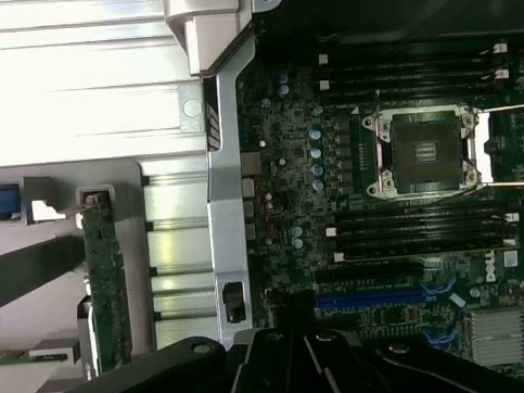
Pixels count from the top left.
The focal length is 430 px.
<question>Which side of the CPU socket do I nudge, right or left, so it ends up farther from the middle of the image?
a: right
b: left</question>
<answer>b</answer>
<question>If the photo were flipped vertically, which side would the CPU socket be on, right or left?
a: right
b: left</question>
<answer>a</answer>
